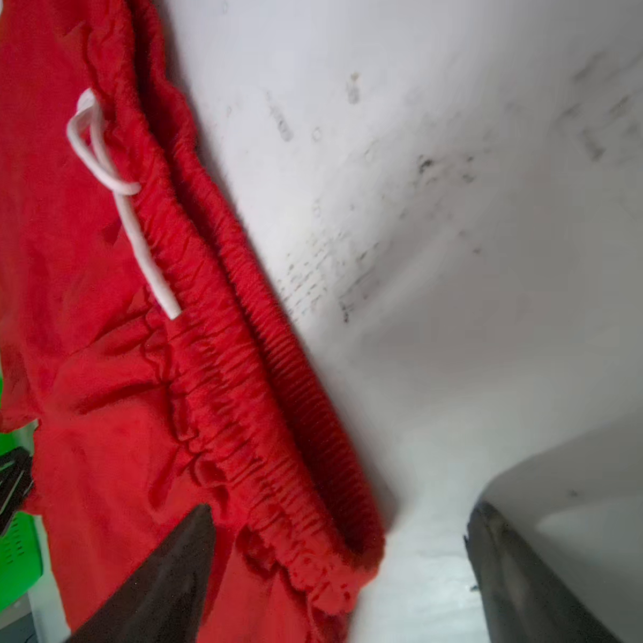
Does the cloth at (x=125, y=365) appear on the right-hand side relative to the gripper? Write 1 for yes and 0 for no.
0

Advance the TCP 4 centimeters along its approach direction: would it remain short of the cloth? Write 1 for yes and 0 for no.
1

